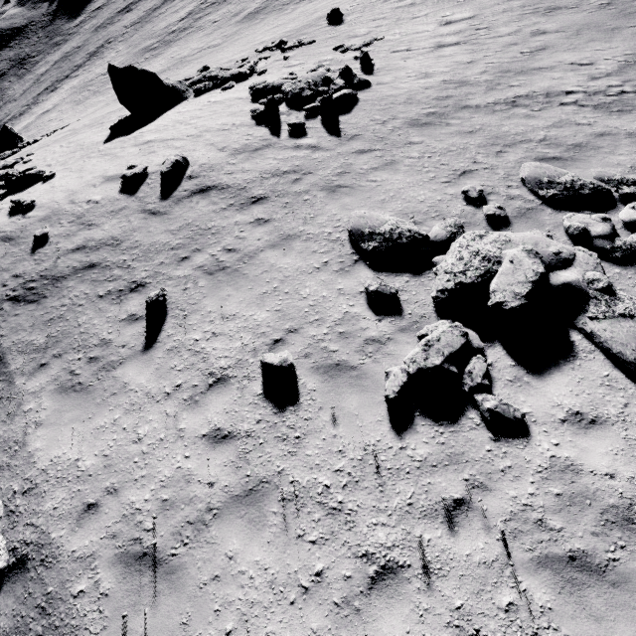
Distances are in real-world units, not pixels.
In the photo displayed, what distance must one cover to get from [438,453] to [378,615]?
7.25 feet

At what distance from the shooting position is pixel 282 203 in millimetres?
9359

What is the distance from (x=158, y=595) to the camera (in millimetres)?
4531

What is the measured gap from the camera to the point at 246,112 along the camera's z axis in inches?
535

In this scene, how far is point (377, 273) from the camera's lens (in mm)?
7246

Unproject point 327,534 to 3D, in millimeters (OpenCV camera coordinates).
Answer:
(137, 3141, 4621)

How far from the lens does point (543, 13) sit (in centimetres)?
1416

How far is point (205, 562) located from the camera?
4.66m

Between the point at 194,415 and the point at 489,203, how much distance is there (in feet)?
27.8

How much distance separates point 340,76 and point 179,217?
976cm

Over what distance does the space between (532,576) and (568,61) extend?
16.1m

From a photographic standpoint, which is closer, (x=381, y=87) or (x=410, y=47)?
(x=381, y=87)

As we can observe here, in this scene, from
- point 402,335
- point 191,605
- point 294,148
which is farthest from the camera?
point 294,148

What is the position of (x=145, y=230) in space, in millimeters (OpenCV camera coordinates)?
(-5286, -2696, 9750)

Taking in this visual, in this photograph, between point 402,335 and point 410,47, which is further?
point 410,47

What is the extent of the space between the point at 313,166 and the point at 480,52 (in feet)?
32.1

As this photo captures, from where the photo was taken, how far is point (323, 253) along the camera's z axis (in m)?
7.86

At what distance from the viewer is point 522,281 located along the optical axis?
19.8 ft

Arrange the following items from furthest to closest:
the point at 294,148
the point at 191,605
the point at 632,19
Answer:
the point at 632,19
the point at 294,148
the point at 191,605

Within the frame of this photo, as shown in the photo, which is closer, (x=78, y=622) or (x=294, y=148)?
(x=78, y=622)

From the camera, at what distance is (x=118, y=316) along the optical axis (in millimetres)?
8023

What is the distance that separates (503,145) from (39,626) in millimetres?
14378

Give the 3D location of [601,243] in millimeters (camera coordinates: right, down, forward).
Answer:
(6040, -1576, 6770)
